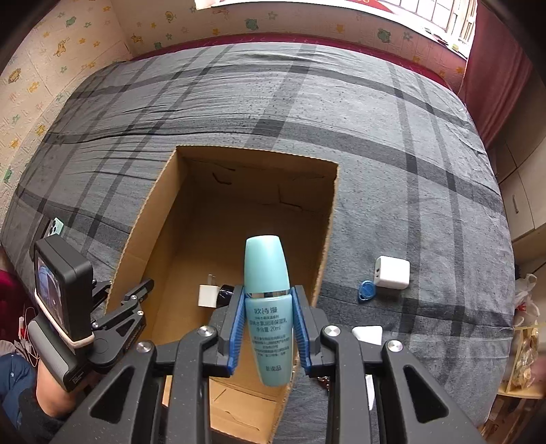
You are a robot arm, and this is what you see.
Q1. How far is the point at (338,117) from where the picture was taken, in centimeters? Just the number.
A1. 39.8

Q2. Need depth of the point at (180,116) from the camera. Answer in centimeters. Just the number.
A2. 44.7

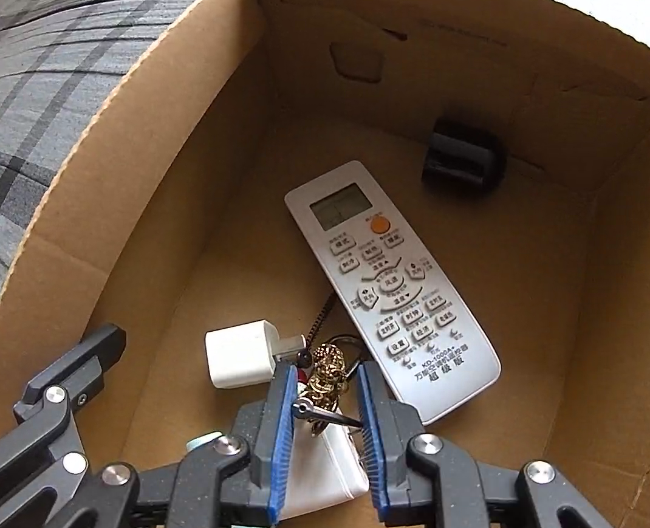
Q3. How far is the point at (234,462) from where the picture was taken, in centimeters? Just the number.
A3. 7.2

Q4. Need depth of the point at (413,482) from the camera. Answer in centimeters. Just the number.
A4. 6.9

